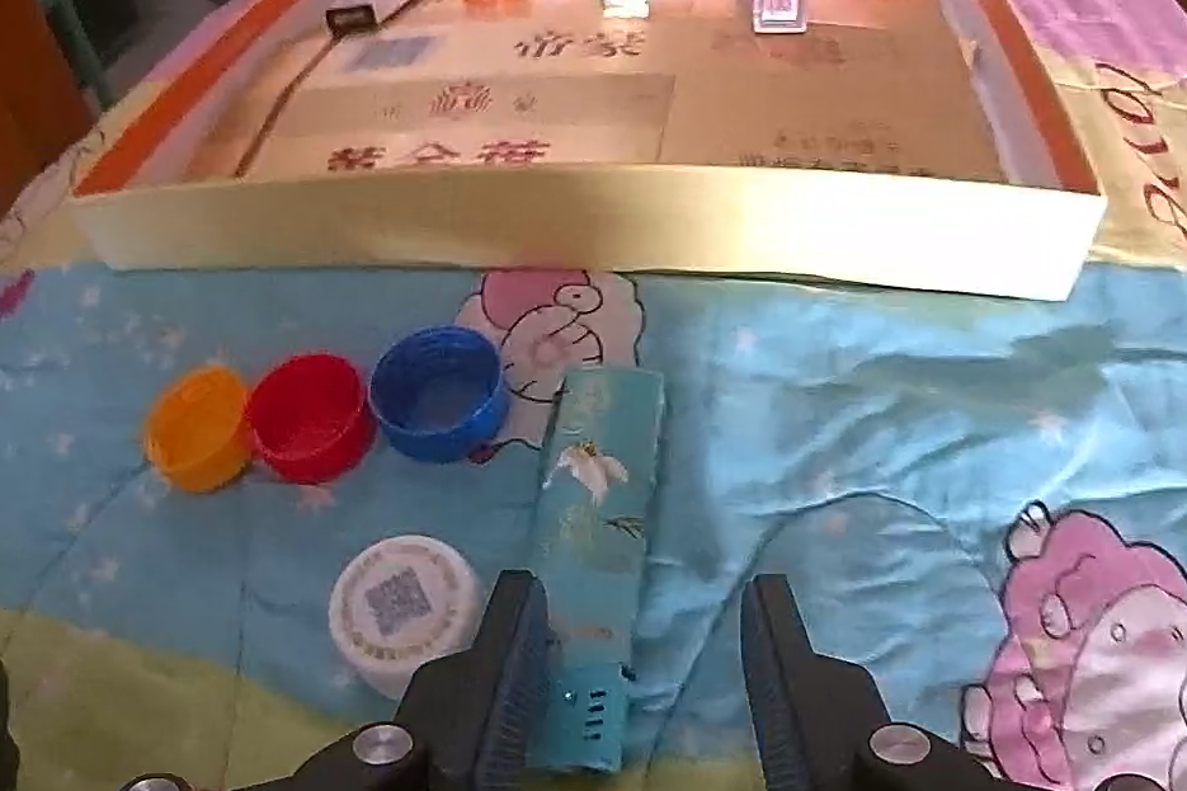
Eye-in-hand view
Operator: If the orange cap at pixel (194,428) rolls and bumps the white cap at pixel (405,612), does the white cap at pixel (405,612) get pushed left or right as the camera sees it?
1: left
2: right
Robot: 2: right
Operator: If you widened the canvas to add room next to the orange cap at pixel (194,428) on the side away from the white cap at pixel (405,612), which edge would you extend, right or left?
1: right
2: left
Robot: 2: left
